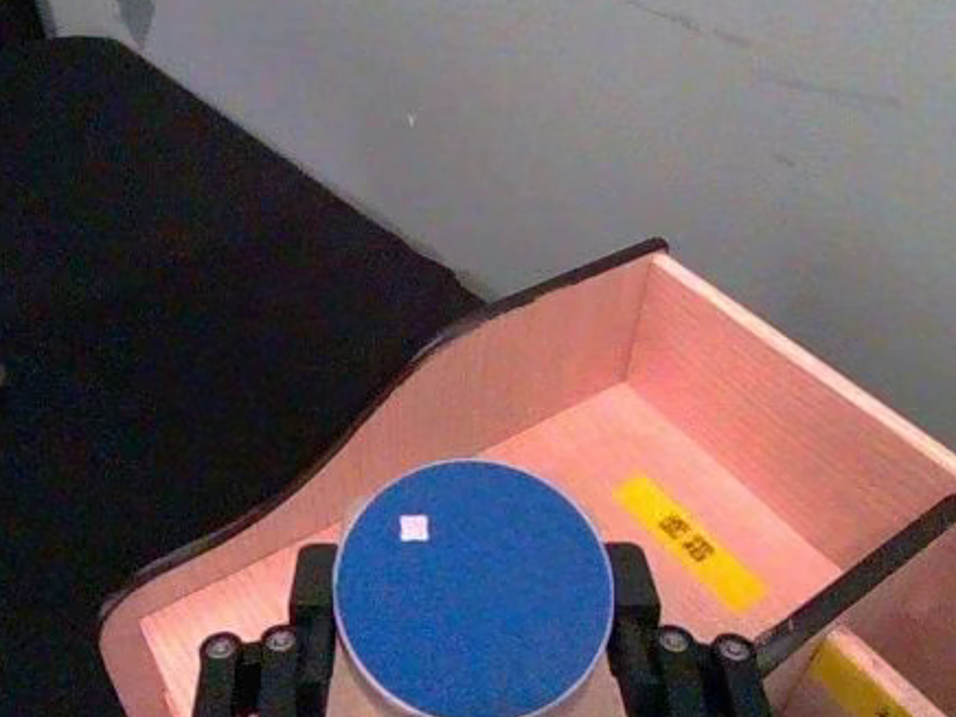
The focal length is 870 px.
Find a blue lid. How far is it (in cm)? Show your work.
Location: (472, 575)
Endpoints: (334, 594), (610, 594)
Span in the image = 610 - 334 = 276 px
Real span: about 4.5 cm
Depth = focal length * real span / span in the image = 870 * 4.5 / 276 = 14.2 cm
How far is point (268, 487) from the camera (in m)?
0.366
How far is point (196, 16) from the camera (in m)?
0.606
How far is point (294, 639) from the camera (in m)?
0.138
